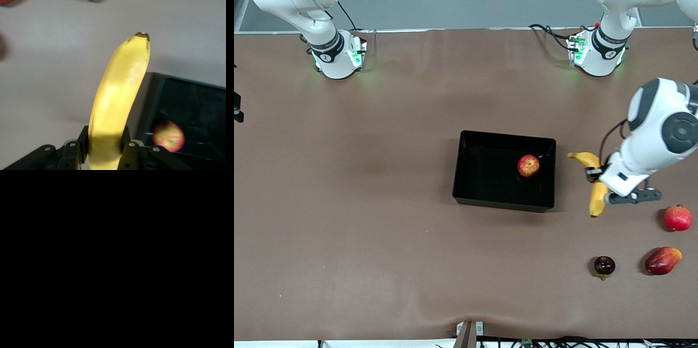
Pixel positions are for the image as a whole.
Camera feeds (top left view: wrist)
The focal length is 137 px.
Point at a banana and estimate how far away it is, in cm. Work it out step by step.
Pixel: (118, 99)
Edge pixels: (95, 95), (132, 105)
Apparent span = sqrt((132 - 95)^2 + (105 - 95)^2) = 38 px
Physical span ≈ 3.7 cm
Distance = focal length * physical span / apparent span = 137 * 3.7 / 38 = 13.3 cm
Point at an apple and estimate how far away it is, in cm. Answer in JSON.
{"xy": [168, 136], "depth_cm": 32.3}
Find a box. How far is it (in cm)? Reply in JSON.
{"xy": [197, 106], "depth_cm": 37.3}
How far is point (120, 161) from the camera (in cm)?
8.9
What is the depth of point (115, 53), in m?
0.128
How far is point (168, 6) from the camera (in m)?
0.314
